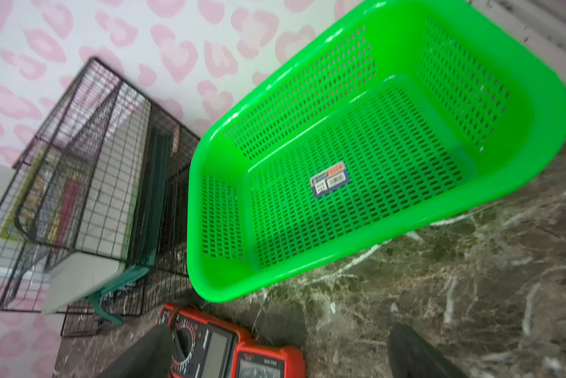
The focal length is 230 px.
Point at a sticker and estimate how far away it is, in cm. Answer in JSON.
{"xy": [332, 178], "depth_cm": 33.2}
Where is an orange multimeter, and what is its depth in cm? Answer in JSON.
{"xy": [248, 377], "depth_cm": 25.8}
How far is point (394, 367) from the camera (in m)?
0.091
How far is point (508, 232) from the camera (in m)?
0.218
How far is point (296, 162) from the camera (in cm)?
37.9
